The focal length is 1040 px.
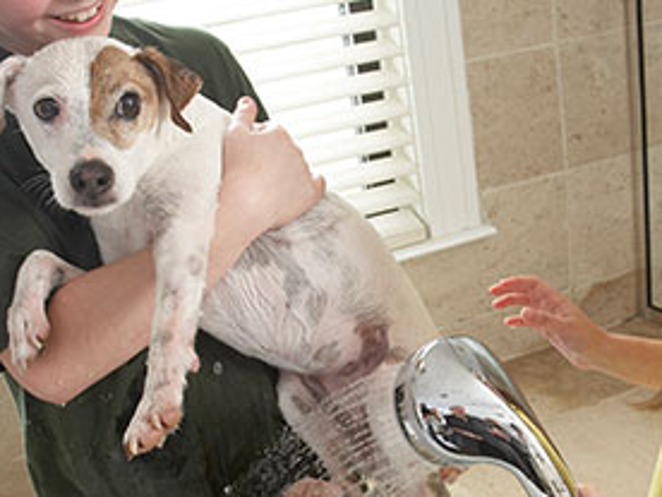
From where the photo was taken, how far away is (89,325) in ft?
2.27

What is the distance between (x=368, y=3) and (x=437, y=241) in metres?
0.40

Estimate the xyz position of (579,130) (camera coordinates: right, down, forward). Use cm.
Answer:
(44, -21, 183)

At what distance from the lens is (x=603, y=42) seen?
183cm

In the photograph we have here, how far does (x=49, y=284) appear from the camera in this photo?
70 centimetres

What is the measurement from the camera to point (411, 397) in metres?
0.73

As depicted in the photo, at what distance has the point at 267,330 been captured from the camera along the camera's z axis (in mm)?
761

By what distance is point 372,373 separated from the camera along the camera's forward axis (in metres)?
0.79

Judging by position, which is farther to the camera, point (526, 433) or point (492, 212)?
point (492, 212)

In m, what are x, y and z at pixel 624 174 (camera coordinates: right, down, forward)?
(0.53, -0.13, 1.88)

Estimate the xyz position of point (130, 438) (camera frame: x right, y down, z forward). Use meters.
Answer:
(-0.14, 0.13, 0.72)

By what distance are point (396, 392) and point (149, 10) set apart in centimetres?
86

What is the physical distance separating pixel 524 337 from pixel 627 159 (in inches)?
16.6

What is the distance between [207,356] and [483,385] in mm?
197

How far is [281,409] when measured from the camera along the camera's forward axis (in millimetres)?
785

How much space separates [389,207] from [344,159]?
5.4 inches

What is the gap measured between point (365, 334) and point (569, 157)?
113 centimetres

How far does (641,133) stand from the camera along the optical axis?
1.87 m

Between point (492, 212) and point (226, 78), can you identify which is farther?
point (492, 212)

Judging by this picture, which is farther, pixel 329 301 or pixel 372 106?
pixel 372 106

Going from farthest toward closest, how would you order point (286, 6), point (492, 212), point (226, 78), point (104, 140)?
point (492, 212) > point (286, 6) > point (226, 78) > point (104, 140)

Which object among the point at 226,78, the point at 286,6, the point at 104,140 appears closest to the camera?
the point at 104,140

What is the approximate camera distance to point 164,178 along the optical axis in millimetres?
709
